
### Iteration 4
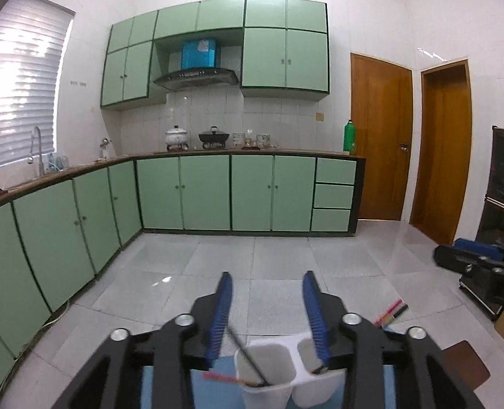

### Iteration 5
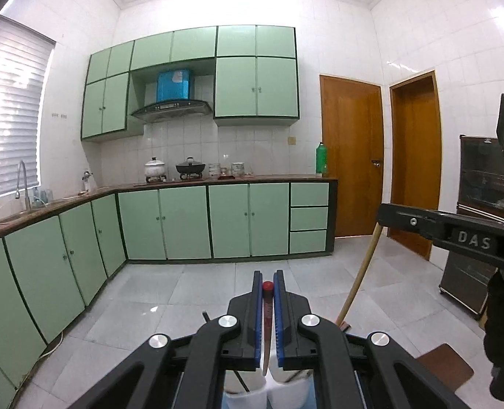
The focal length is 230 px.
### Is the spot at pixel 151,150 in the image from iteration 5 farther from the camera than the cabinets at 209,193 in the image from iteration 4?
yes

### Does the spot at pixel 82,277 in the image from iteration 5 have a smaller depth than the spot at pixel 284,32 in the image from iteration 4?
yes

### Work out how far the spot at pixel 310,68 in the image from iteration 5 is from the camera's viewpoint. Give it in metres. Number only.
2.23

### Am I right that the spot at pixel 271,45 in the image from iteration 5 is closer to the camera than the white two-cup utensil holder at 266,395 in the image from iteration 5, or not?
no

